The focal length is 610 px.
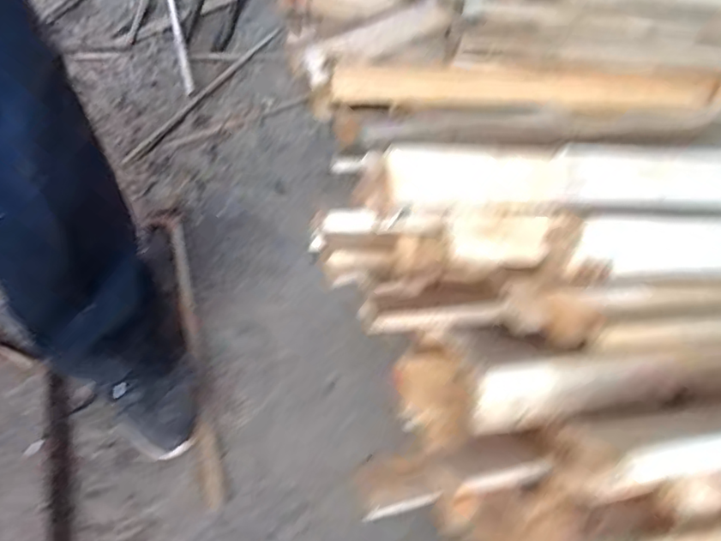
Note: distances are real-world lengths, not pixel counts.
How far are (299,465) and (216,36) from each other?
0.93 m

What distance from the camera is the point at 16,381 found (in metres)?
0.77

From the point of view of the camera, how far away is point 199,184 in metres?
1.01

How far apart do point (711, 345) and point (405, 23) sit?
0.52 meters

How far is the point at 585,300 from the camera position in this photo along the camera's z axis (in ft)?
1.52

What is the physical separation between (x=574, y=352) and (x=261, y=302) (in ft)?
1.79

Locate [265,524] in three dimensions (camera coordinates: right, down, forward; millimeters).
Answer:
(-110, 292, 705)

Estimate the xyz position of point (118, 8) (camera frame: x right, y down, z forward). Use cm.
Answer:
(-52.3, -56.7, 128.4)

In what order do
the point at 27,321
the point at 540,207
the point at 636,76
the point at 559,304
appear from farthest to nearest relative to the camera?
1. the point at 636,76
2. the point at 27,321
3. the point at 540,207
4. the point at 559,304

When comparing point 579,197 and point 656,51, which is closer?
point 579,197

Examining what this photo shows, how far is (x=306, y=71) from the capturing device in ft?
2.42

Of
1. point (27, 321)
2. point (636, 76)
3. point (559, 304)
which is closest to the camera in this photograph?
point (559, 304)

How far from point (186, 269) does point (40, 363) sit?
0.23 m

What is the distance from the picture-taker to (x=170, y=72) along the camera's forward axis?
3.863ft

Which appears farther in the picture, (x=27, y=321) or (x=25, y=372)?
(x=25, y=372)

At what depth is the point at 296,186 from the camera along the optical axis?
102.7 centimetres

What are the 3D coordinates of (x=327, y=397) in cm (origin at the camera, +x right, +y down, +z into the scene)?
(-4.5, 17.1, 82.3)

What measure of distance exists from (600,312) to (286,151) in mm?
752

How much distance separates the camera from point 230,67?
1.21 meters

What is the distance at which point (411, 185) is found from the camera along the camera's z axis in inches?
18.89

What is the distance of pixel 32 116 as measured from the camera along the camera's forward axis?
471mm

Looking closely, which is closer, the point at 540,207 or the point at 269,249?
the point at 540,207

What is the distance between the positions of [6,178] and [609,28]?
712 millimetres
